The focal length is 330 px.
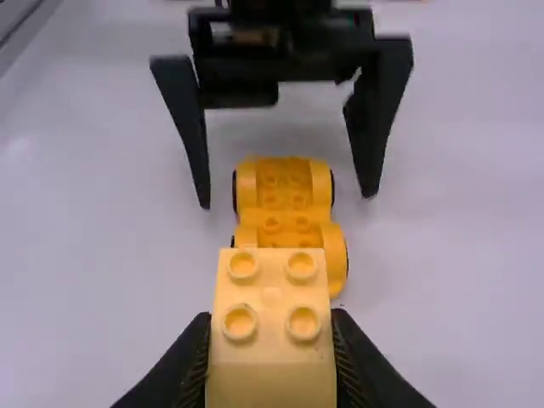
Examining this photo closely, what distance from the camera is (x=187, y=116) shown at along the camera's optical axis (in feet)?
0.551

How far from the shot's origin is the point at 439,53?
0.345 m

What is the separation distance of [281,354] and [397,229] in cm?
14.8

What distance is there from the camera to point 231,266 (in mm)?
100

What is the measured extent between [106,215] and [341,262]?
0.150 meters

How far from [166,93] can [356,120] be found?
0.390 feet

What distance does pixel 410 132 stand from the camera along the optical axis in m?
0.267

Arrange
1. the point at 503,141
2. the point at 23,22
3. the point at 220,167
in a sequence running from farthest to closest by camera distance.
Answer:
the point at 23,22 > the point at 503,141 > the point at 220,167

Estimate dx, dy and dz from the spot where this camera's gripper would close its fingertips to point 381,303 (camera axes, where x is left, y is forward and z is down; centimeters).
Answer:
(-5.8, 8.4, 1.7)

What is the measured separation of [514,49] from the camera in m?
0.354

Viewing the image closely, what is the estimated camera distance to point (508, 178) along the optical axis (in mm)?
237

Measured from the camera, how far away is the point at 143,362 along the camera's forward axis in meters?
0.159

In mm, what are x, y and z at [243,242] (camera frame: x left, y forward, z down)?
(15, 164, 17)

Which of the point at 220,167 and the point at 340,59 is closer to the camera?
the point at 340,59

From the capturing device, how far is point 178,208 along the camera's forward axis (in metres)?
0.216

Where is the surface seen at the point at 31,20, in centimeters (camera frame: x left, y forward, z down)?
(25.6, 35.0, -19.8)

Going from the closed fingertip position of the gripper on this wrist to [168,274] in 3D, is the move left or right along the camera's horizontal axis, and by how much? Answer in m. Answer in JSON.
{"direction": "left", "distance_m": 0.060}

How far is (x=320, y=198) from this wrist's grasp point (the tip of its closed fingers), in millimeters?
109

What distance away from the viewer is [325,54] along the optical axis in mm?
177

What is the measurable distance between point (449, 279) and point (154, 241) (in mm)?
173

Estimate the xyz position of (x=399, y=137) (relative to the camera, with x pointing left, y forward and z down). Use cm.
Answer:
(-10.0, 26.3, -5.6)

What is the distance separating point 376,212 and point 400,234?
2.1 cm

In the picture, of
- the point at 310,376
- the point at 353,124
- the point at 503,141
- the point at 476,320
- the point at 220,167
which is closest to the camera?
the point at 310,376

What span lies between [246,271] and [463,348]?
0.436ft

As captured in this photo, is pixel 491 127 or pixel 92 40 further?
pixel 92 40

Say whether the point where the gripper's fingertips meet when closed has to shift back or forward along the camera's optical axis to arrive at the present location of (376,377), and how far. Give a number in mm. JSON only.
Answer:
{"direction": "back", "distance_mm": 37}

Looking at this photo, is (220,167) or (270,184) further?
(220,167)
